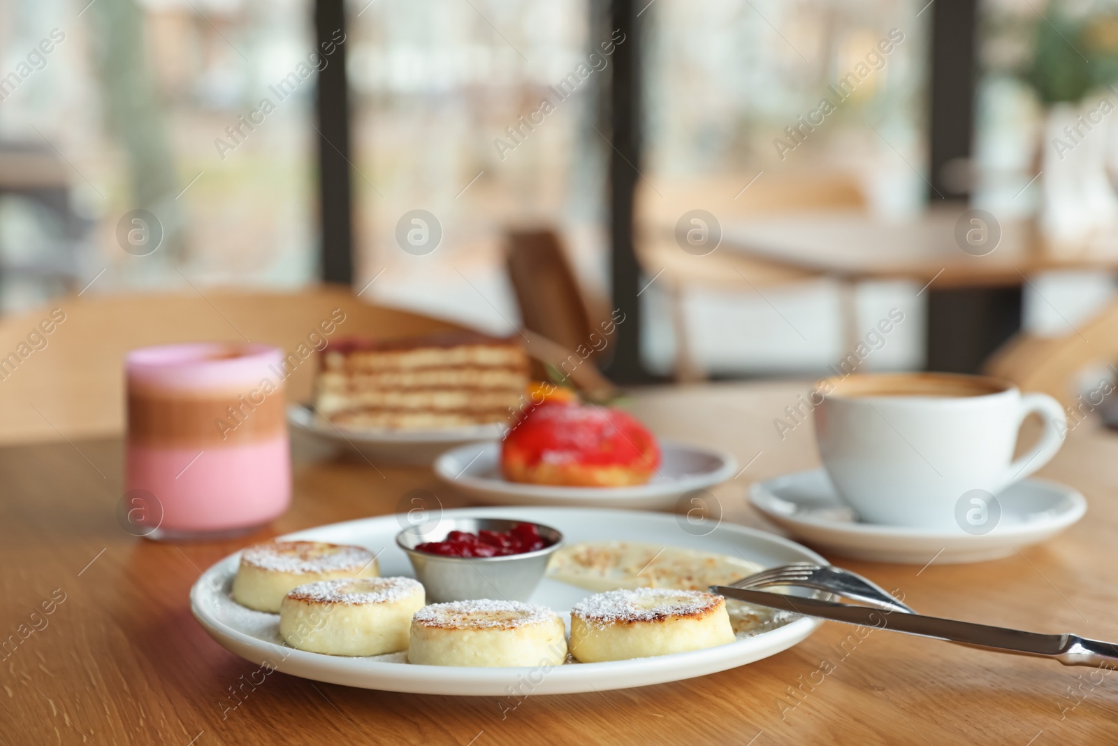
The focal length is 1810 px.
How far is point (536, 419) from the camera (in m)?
0.969
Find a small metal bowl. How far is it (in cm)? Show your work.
Pixel: (476, 568)
Endpoints: (408, 558), (547, 566)
Size in pixels = sqrt((547 - 408)^2 + (566 - 558)^2) = 139 px
Real size: about 5.8 cm
Distance from the camera = focal length * real size / size in pixels = 1810 * 5.8 / 139 = 75.5 cm
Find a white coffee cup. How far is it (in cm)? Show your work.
Pixel: (927, 443)
Endpoints: (819, 447), (1061, 441)
Size in pixels = sqrt((1061 - 819)^2 + (447 - 441)^2) = 242 px
Real size: about 11.6 cm
Distance from the camera = focal length * real size / size in pixels = 1810 * 11.6 / 242 = 86.8 cm
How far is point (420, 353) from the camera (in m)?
1.185
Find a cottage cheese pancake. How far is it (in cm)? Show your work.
Pixel: (648, 624)
Endpoints: (570, 630), (729, 617)
Size in pixels = sqrt((729 - 570)^2 + (630 - 617)^2) = 160 px
Real size: about 5.9 cm
Distance from the camera = focal length * real size / size in pixels = 1810 * 5.9 / 160 = 66.7 cm
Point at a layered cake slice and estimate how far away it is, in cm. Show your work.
Pixel: (420, 382)
Endpoints: (318, 388), (525, 375)
Size in pixels = sqrt((525 - 318)^2 + (388 - 375)^2) = 207 px
Real size: about 13.7 cm
Distance from the camera = focal length * real size / size in pixels = 1810 * 13.7 / 207 = 119.8 cm
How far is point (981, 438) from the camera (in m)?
0.859
